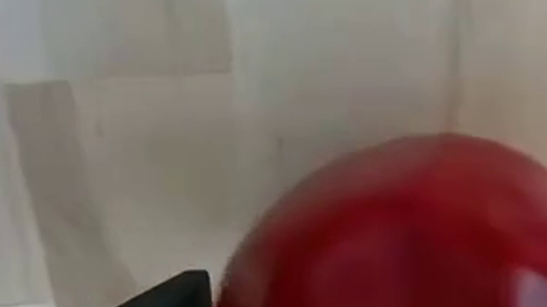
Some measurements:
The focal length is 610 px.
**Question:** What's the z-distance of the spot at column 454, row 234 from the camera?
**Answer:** 7.5 cm

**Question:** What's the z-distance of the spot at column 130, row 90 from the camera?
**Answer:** 12.7 cm

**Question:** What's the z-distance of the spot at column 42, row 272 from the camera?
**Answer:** 14.0 cm

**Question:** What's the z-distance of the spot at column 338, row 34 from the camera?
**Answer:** 12.0 cm

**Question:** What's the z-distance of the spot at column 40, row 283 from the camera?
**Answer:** 14.1 cm

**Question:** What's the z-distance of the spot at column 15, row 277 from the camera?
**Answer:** 14.1 cm

